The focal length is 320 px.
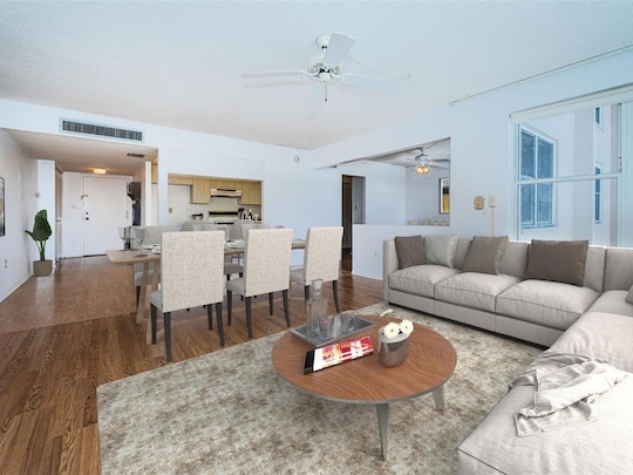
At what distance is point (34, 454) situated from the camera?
5.04ft

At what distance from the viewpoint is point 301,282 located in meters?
3.53

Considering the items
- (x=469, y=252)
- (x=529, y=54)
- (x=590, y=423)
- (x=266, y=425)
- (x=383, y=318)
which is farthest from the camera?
(x=469, y=252)

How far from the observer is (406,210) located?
826cm

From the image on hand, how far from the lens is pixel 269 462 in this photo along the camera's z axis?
144 cm

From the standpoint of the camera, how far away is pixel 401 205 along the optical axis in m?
8.19

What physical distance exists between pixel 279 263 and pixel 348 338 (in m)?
1.43

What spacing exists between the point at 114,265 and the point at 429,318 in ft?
22.3

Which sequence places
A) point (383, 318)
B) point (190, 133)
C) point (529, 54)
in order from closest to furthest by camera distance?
point (383, 318)
point (529, 54)
point (190, 133)

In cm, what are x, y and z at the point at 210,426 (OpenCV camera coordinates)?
(-57, 101, 171)

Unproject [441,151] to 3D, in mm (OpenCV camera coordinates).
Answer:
(2496, -1705, 6229)

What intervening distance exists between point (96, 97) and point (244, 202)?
3.40 m

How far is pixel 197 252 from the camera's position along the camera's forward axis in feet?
8.60

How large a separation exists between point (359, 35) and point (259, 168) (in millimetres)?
4051

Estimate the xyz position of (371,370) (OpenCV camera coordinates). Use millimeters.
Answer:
(275, 664, 1573)

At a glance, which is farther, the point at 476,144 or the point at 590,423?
the point at 476,144

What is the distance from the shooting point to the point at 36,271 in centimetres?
598

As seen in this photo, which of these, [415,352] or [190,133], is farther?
[190,133]

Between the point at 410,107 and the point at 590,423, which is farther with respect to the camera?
the point at 410,107

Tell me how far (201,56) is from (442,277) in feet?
10.4

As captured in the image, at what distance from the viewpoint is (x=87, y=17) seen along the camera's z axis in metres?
2.34

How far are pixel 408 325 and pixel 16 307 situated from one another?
185 inches

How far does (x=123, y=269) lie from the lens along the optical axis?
6.58 meters
